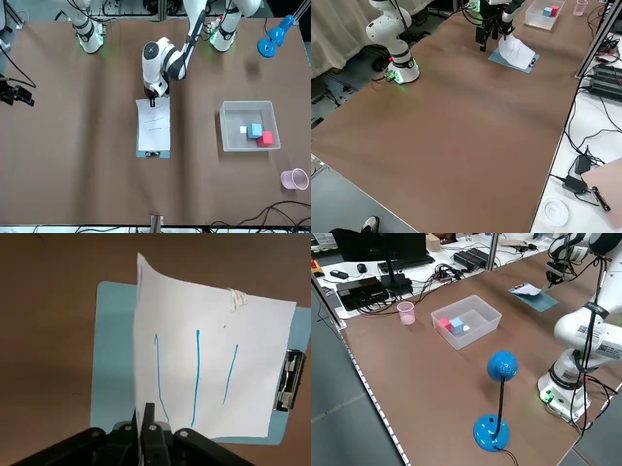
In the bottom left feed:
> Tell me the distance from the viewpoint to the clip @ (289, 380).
approximately 28.7 cm
